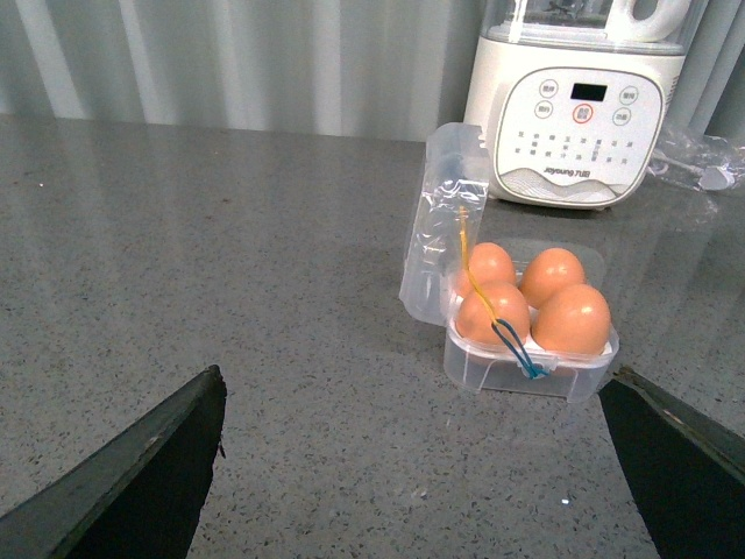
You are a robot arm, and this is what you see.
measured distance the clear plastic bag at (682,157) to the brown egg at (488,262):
543 mm.
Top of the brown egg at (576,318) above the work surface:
64 mm.
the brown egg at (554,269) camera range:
304 mm.
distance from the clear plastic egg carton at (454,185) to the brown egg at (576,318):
106 mm.
